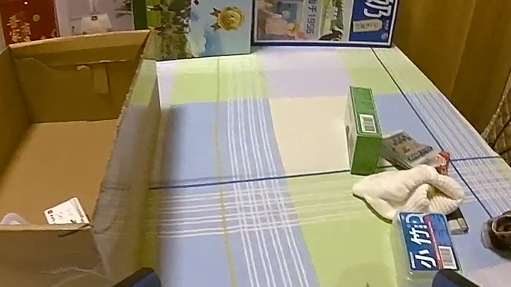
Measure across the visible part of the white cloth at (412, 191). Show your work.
Physical size ≈ 11.4 cm
Endpoints: (358, 196), (461, 187)
Size in pixels = sqrt((461 - 358)^2 + (196 - 187)^2) = 103 px
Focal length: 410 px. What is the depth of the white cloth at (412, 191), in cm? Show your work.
Distance = focal length * physical size / size in pixels = 410 * 11.4 / 103 = 45.4 cm
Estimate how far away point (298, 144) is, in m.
0.530
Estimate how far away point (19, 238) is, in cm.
21.8
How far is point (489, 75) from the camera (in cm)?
105.7
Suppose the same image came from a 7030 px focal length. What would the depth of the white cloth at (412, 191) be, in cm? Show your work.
Distance = focal length * physical size / size in pixels = 7030 * 11.4 / 103 = 778.1 cm
